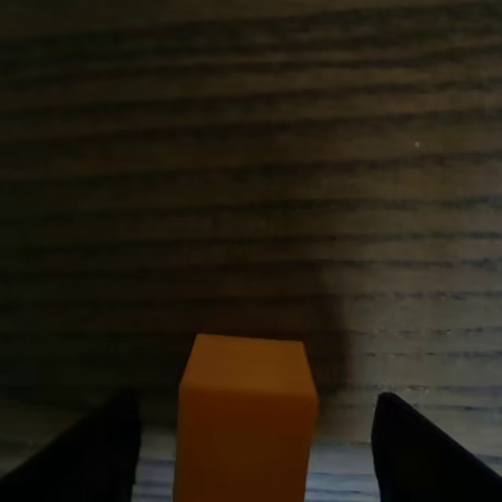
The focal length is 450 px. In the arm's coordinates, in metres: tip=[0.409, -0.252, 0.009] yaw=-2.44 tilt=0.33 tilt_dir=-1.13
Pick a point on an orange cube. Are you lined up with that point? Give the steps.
Orange cube: at (246, 432)
Spot straight below the gripper: (251, 419)
Gap right in the image ≈ -0.001 m
Gap up in the image ≈ 0.006 m (measured parallel to the ground, though from here the point appears below the landing spot)
Image right, in the arm's axes = (cos(yaw), sin(yaw)) = (cos(-2.44), sin(-2.44)) = (-0.764, -0.645)
Image up, in the arm's axes = (-sin(yaw), cos(yaw)) = (0.645, -0.764)
Move = gap right × image right + gap up × image up = -0.001 × (-0.764, -0.645) + 0.006 × (0.645, -0.764) = (0.005, -0.004) m
Target = tip + move = (0.409, -0.252) + (0.005, -0.004) = (0.414, -0.256) m
Length of the move = √(0.005² + (-0.004)²) = 0.006 m
Lined up (within 0.02 m)? 0.006 < 0.02, so yes
